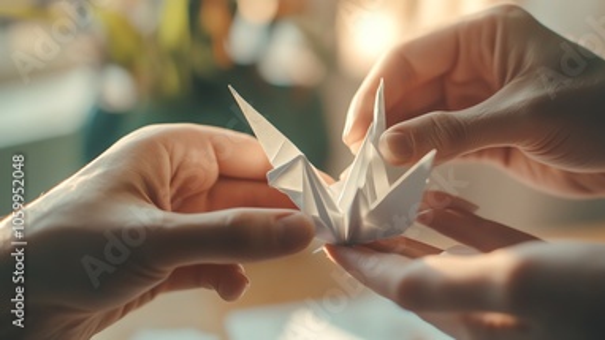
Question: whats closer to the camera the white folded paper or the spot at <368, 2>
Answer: white folded paper

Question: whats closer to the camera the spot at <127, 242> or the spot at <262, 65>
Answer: spot at <127, 242>

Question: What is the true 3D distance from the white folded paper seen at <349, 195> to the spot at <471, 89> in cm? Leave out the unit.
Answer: 13.7

